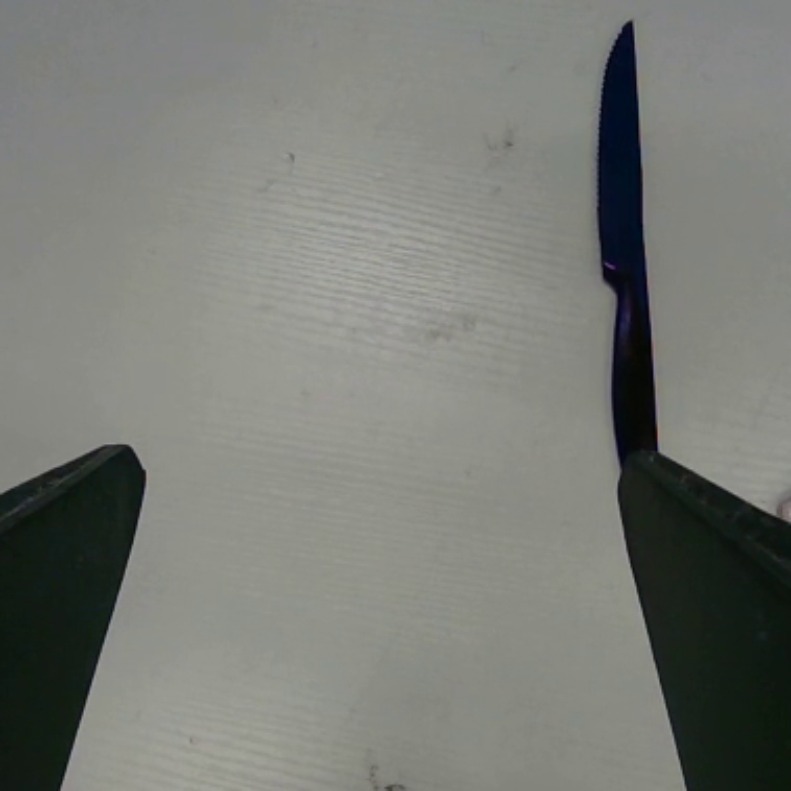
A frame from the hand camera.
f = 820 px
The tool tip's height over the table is 19.2 cm.
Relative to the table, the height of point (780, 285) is 0.0 cm.
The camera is 34.2 cm above the table.
